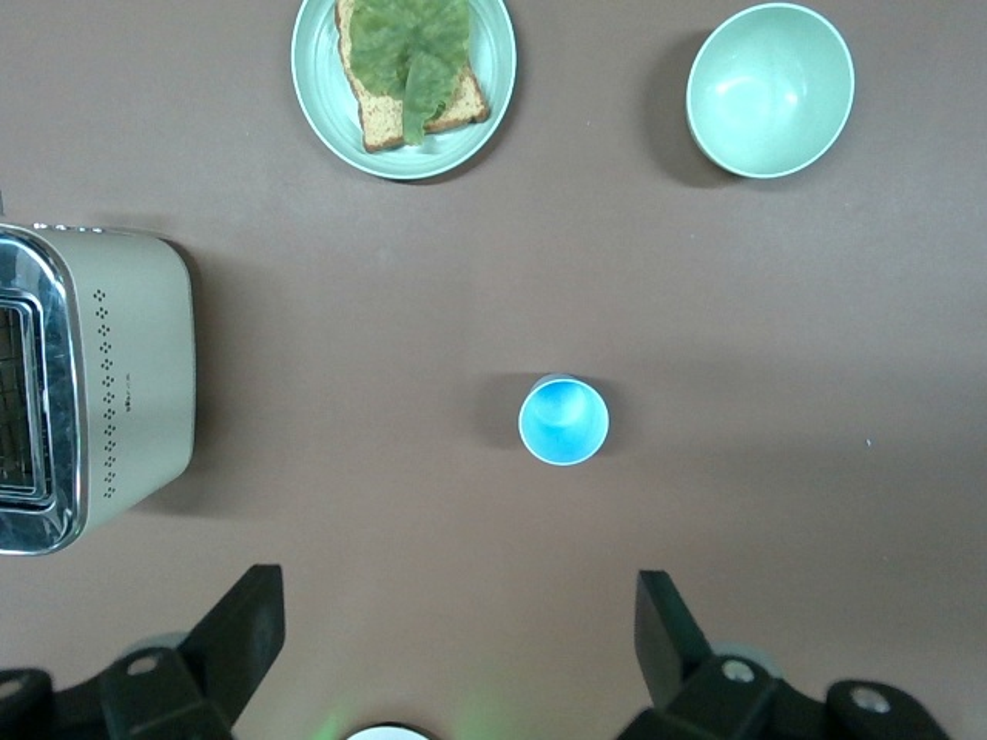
In this image, is the blue cup at [563, 420] less than 0.6 m from the tips of the fingers?
Answer: yep
